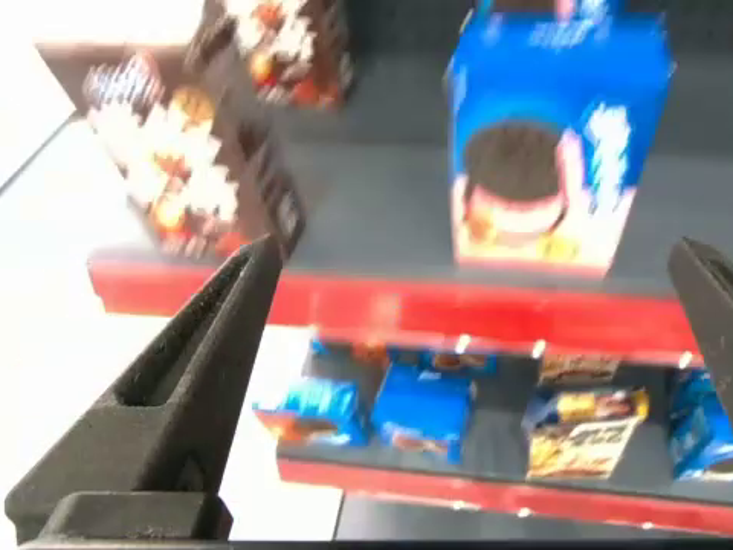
> Compute the depth of the blue pack at pixel column 423, row 405 in camera coordinates. Tell me briefly.
Around 58.6 cm.
> Does the blue pack at pixel column 423, row 405 have a width larger than 6 cm? (yes/no)
yes
